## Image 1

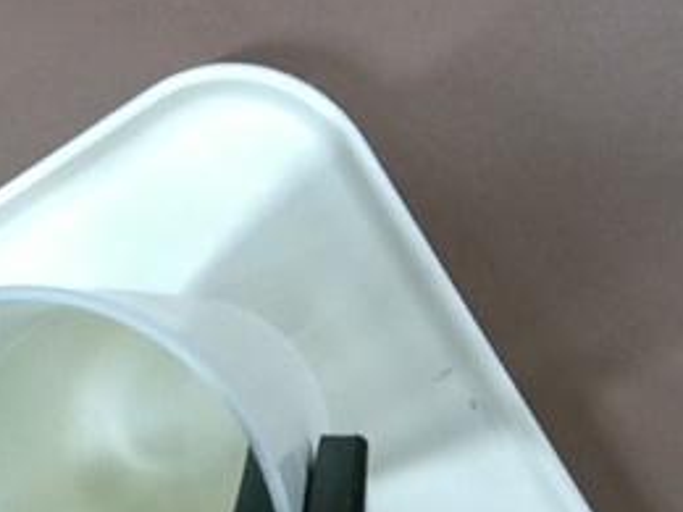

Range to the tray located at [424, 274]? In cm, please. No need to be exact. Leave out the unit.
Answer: 22
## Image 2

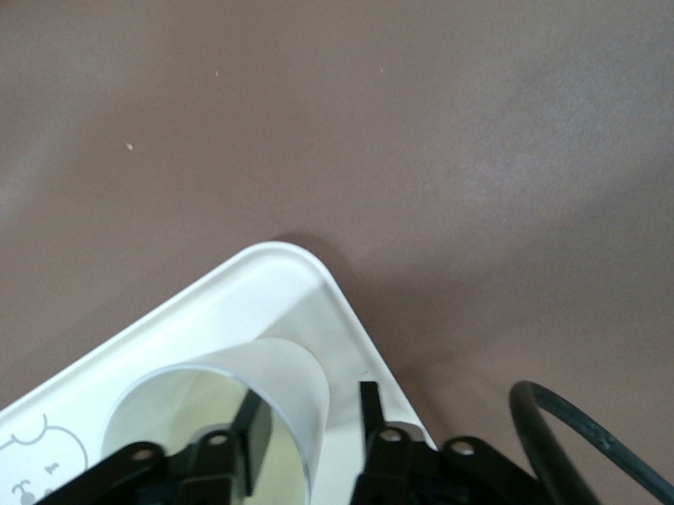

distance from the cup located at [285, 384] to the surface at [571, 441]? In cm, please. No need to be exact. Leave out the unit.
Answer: 14
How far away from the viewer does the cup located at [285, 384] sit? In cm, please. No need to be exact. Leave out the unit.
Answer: 15
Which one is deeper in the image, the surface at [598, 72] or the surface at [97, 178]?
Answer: surface at [97, 178]
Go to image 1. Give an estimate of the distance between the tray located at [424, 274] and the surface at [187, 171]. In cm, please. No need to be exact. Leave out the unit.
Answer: 6
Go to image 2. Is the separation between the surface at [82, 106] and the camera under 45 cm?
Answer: Yes
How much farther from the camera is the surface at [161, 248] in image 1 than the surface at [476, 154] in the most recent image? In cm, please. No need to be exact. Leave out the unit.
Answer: 3
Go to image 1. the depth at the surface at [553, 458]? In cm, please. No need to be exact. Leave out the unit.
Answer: 22
